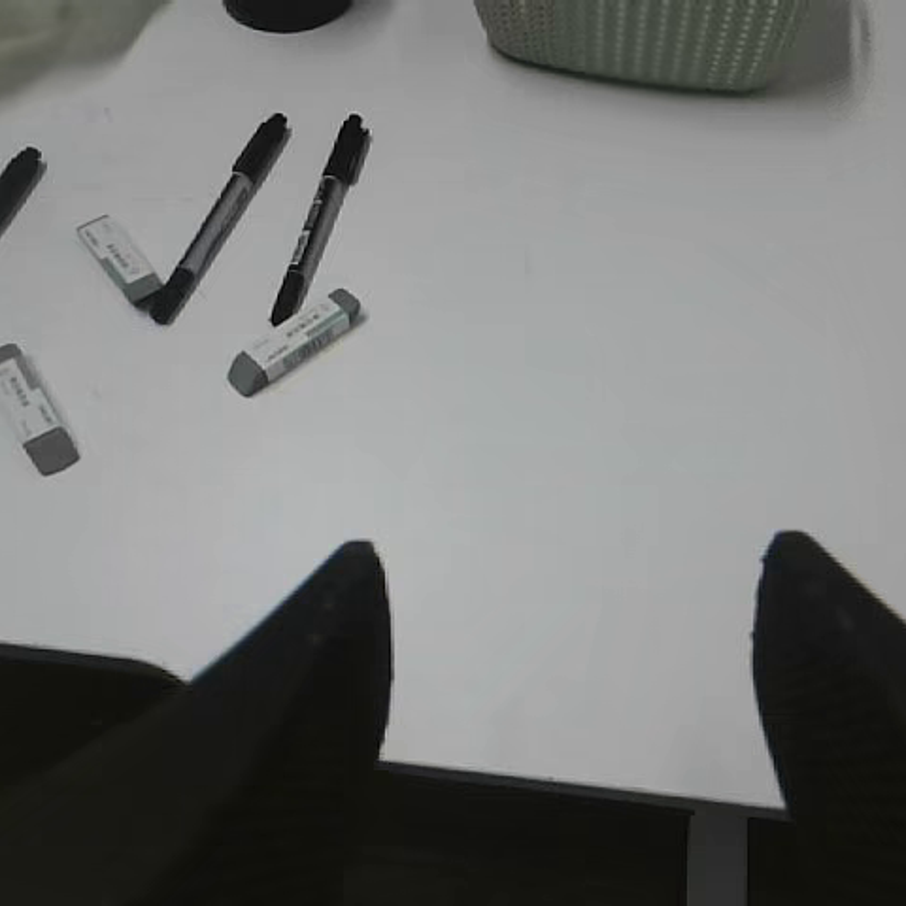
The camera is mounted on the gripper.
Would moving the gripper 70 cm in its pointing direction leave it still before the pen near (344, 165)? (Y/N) N.
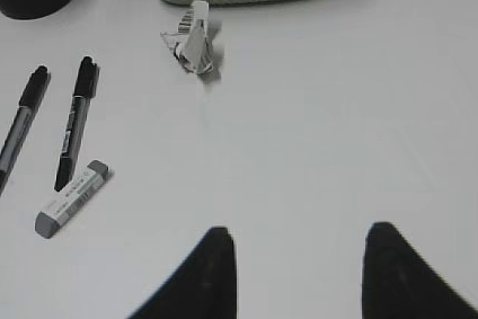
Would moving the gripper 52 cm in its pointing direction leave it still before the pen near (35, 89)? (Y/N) N.
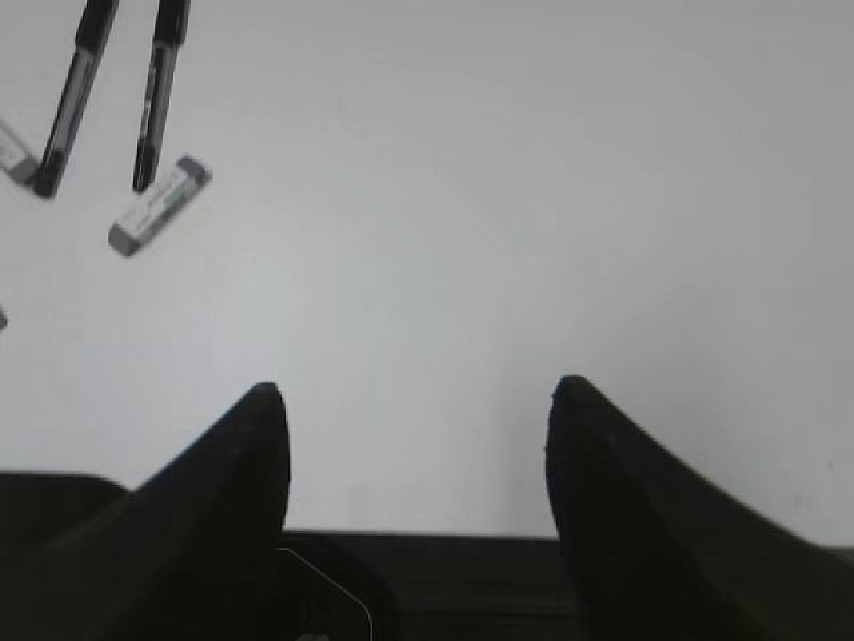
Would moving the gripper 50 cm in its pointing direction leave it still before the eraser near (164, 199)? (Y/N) N.
